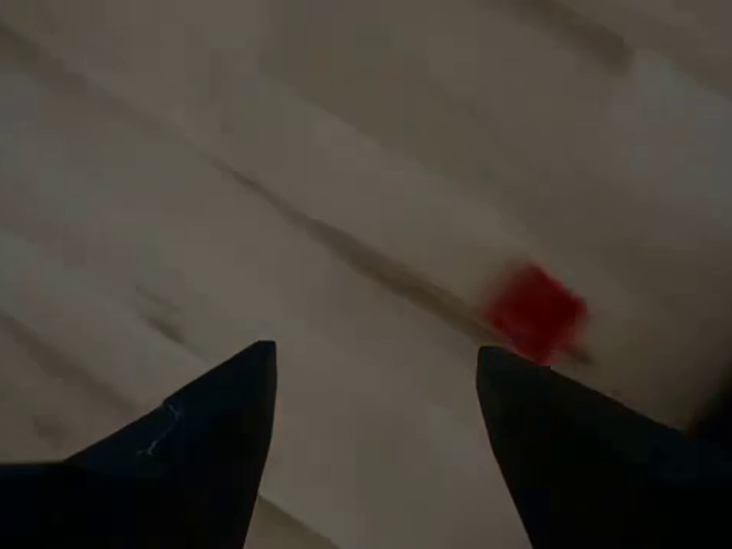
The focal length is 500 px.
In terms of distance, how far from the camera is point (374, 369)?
9.67 inches

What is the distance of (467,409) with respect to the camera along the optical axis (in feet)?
0.799

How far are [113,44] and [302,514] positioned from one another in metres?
0.260

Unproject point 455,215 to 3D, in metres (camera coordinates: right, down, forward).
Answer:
(0.041, -0.027, 0.235)

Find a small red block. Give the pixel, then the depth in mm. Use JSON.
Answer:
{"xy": [537, 311], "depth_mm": 216}

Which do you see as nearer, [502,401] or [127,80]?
[502,401]

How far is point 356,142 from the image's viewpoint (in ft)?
0.773

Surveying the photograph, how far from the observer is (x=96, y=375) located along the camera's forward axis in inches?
10.24

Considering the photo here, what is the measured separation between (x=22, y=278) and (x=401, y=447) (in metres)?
0.223

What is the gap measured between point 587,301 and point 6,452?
1.062 ft

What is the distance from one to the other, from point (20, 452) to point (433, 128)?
0.944ft

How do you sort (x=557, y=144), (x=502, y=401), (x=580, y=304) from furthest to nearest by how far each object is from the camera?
(x=557, y=144) → (x=580, y=304) → (x=502, y=401)

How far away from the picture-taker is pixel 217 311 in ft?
0.821

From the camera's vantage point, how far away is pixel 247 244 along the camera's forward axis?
0.245 metres

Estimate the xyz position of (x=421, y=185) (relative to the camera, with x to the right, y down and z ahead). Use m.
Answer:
(0.026, -0.042, 0.235)

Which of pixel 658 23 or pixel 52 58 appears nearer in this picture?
pixel 658 23

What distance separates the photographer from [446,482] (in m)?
0.248

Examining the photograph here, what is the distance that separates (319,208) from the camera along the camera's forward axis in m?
0.240
